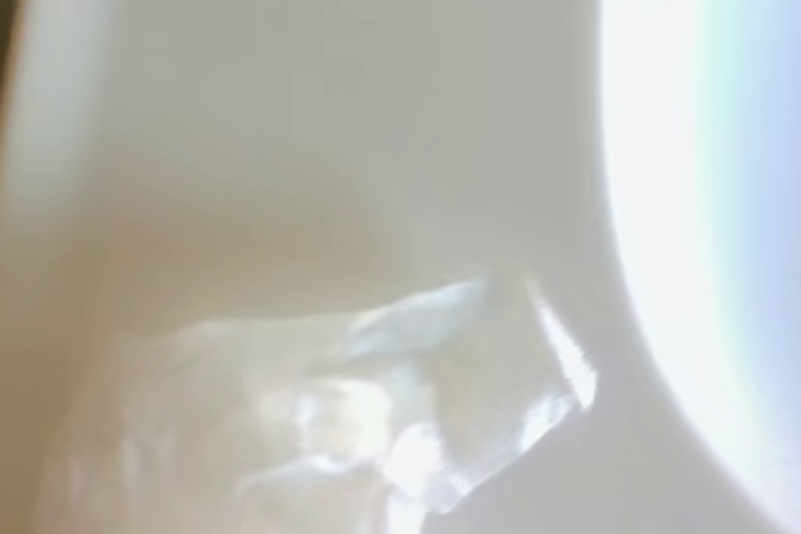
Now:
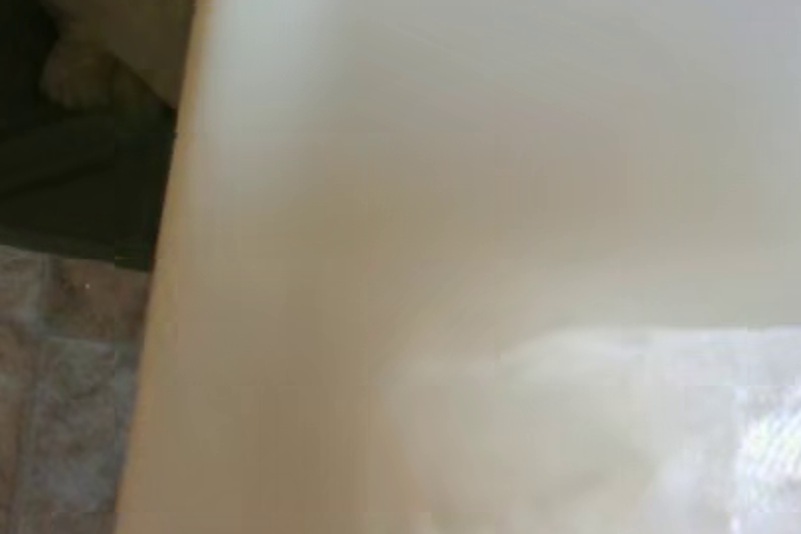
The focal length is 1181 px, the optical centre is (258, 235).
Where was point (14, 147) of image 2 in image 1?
out of view
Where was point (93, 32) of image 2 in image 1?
out of view
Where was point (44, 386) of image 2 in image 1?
out of view
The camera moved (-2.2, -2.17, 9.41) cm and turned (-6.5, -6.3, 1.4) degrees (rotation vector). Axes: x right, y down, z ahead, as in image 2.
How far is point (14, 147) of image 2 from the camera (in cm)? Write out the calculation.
Match in image 1: out of view, so can't triangulate
Estimated depth: about 71.3 cm
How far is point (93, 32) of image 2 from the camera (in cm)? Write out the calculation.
Match in image 1: out of view, so can't triangulate
Estimated depth: about 81.8 cm
